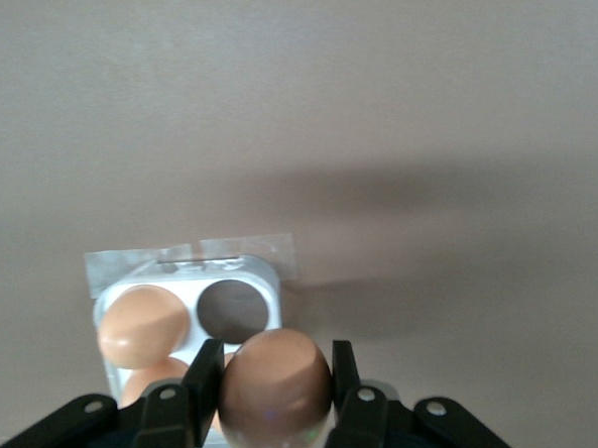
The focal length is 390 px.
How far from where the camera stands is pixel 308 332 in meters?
0.256

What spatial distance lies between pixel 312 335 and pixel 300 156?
4.58 inches

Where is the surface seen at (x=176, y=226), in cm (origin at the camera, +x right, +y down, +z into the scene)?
(-7.5, 0.2, 23.9)

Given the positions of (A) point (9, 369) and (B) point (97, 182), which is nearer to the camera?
(B) point (97, 182)

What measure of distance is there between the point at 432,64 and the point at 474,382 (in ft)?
0.685

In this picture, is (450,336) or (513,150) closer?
(513,150)

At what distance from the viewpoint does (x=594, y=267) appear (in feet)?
0.796

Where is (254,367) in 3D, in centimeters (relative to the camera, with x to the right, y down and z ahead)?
(-1.6, 5.2, 14.2)

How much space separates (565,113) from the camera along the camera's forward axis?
0.220 m

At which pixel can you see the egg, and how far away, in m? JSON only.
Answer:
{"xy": [274, 387], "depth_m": 0.134}

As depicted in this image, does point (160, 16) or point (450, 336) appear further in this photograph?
point (450, 336)

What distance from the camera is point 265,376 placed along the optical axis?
0.138 m

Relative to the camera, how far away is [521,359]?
0.259m

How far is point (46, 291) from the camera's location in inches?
9.89

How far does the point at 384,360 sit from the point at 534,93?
188 mm

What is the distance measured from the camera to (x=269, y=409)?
0.130m

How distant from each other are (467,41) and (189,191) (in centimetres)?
18.0

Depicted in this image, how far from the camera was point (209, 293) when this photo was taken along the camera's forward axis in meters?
0.219
